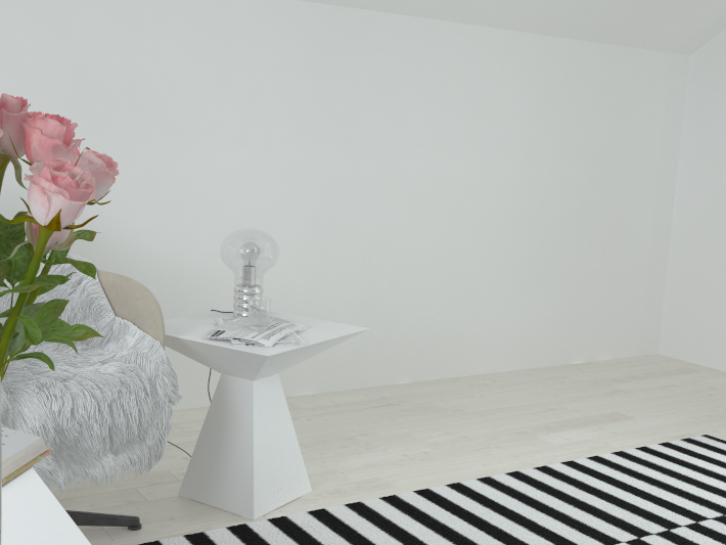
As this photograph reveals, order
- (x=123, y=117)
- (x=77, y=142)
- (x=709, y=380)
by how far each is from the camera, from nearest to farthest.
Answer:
(x=77, y=142)
(x=123, y=117)
(x=709, y=380)

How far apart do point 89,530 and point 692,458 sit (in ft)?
7.03

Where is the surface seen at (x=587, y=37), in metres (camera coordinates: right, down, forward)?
(1.08, -1.14, 4.46)

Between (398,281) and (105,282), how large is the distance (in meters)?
1.80

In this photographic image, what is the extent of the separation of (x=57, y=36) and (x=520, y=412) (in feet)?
7.61

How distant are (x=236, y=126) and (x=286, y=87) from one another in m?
0.27

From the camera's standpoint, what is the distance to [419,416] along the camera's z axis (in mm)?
3660

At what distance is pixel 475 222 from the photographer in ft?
14.0

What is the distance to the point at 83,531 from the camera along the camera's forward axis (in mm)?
2406

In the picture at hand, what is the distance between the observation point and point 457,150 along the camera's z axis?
163 inches

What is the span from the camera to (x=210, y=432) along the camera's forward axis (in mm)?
2661

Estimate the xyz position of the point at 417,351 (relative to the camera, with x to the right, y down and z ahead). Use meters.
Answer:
(0.25, 0.36, 4.19)

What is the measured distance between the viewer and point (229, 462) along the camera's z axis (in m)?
2.61

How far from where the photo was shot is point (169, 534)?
242cm

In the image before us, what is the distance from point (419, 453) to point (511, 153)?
1715 mm

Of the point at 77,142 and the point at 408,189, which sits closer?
the point at 77,142

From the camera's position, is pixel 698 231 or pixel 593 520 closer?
pixel 593 520

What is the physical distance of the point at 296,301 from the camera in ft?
12.4

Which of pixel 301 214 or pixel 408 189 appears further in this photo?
pixel 408 189

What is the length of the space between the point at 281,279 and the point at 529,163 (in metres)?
1.43

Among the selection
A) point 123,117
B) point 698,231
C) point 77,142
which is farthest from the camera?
point 698,231

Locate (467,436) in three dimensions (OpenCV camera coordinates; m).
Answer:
(0.40, 0.62, 3.44)

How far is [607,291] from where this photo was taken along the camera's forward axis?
15.9 ft
